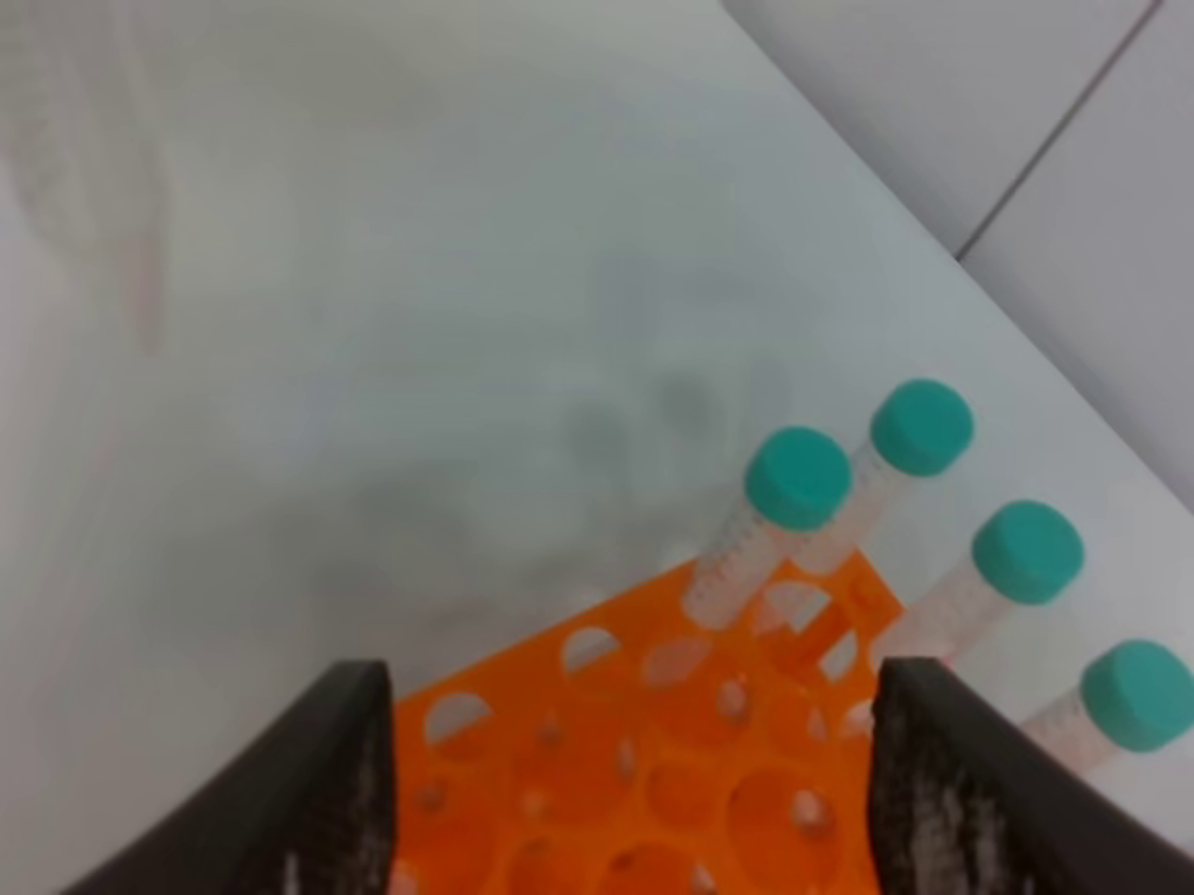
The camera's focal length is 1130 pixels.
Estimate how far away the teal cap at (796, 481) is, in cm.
24.4
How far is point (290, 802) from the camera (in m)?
0.09
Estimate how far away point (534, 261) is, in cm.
40.5
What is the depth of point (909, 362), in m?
0.44
